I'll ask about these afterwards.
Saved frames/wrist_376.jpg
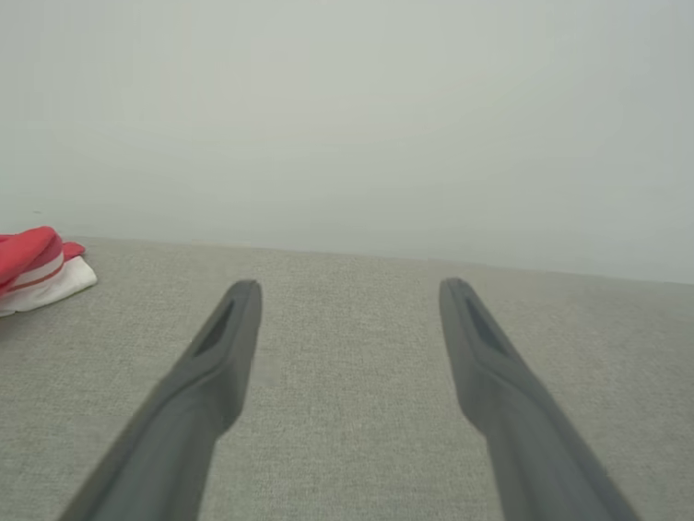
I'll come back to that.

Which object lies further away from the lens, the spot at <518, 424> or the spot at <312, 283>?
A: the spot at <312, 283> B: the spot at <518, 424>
A
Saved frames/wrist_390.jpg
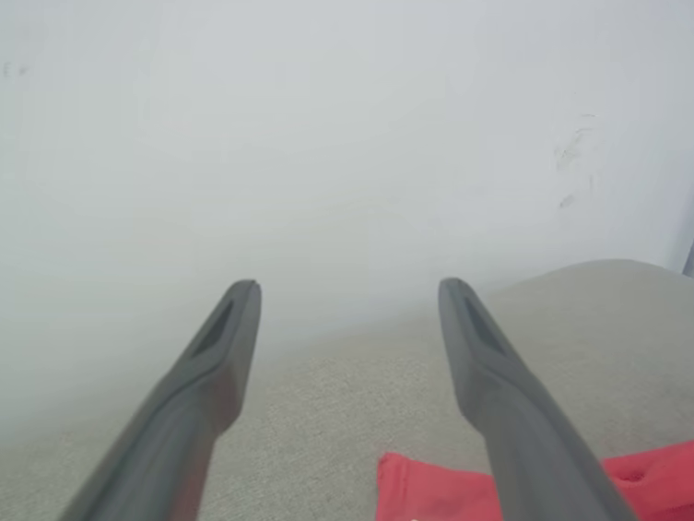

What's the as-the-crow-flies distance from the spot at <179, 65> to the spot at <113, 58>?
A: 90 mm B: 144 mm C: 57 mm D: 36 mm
C
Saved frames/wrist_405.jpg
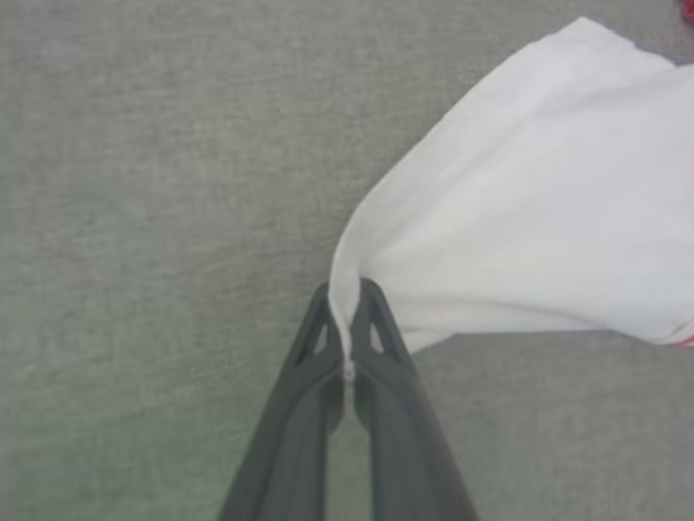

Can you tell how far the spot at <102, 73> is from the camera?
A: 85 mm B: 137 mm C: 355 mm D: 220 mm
B
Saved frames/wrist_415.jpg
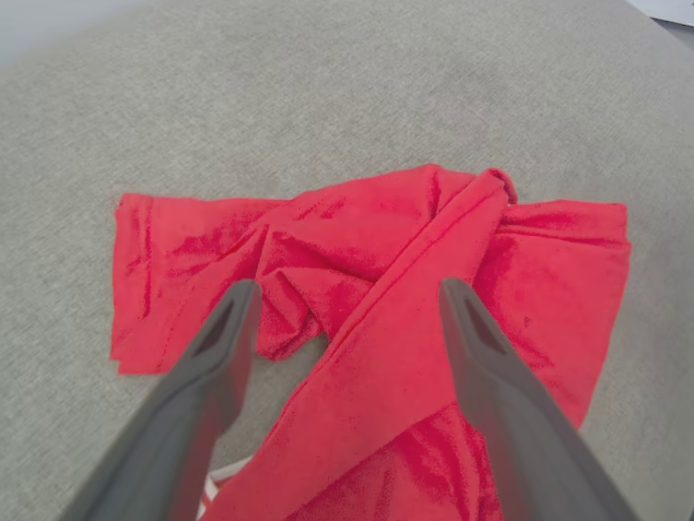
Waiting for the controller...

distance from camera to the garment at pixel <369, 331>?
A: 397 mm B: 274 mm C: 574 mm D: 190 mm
D
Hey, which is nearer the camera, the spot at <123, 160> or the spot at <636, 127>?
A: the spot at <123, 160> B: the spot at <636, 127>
A
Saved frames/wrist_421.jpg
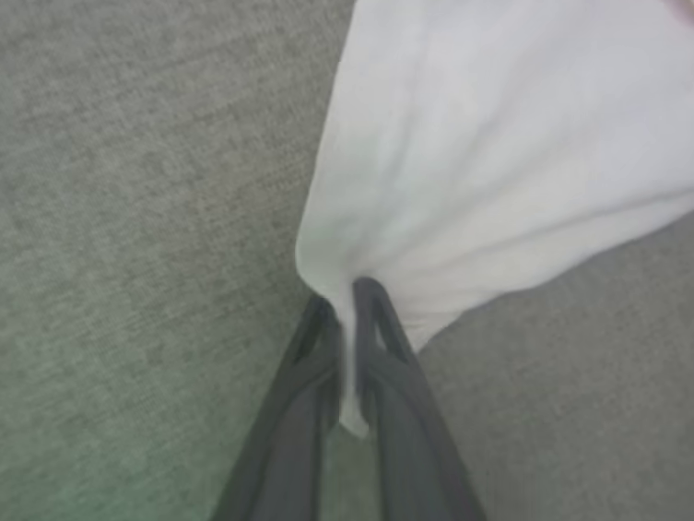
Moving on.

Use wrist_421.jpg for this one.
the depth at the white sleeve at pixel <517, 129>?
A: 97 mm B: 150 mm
A
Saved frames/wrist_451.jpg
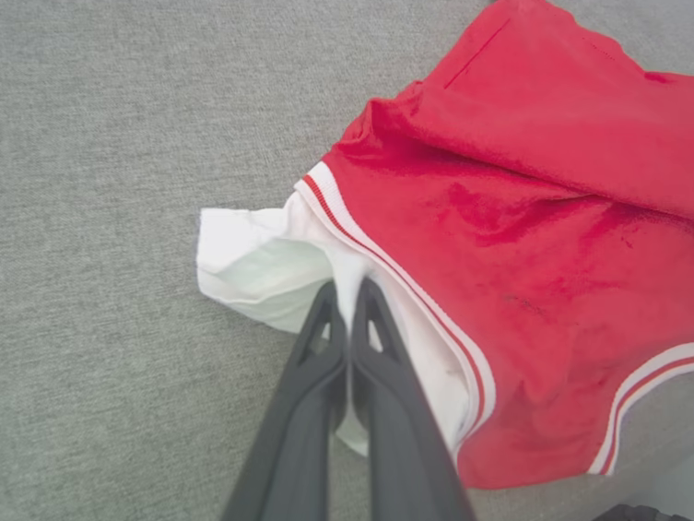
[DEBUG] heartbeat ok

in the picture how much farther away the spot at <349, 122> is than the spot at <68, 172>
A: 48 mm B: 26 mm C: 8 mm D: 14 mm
A
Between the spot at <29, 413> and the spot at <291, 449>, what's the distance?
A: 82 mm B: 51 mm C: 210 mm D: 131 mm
D
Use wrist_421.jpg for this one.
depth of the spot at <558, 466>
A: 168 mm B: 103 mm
B
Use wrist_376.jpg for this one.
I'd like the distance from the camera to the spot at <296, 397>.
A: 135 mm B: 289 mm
B
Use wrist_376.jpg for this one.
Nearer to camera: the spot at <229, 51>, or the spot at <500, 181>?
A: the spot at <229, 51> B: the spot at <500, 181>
A
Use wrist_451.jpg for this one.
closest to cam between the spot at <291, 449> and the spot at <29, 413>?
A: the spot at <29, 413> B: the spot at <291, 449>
B
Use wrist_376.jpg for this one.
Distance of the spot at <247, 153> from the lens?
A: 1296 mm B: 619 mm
B
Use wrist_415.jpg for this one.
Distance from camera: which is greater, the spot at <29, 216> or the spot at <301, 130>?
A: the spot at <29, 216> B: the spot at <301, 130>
B
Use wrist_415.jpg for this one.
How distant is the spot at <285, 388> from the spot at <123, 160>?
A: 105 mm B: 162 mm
B
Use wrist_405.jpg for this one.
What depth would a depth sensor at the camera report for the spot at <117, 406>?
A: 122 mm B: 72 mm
A
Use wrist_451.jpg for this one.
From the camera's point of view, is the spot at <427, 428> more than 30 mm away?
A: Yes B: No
A
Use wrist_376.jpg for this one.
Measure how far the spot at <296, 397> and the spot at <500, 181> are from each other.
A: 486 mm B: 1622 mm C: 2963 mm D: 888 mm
A
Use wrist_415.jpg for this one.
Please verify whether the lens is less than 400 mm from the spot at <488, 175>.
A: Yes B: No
A
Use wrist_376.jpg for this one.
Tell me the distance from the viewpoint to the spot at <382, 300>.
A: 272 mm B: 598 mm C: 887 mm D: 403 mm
D
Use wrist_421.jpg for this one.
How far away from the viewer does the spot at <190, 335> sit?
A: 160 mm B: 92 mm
B
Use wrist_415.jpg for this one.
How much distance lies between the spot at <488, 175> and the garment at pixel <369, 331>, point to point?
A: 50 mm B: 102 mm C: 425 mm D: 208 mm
B
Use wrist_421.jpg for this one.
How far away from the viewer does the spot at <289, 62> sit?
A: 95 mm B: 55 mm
A
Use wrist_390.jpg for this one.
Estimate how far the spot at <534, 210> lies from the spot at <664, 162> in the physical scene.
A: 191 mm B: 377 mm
B
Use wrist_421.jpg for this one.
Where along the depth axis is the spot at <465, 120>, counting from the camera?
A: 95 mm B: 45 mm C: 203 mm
A
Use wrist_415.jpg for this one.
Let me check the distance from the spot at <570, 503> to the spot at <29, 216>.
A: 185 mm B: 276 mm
B
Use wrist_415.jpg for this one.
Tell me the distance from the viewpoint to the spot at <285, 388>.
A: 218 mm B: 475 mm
A
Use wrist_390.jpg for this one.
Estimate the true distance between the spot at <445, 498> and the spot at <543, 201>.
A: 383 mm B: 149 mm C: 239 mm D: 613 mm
D
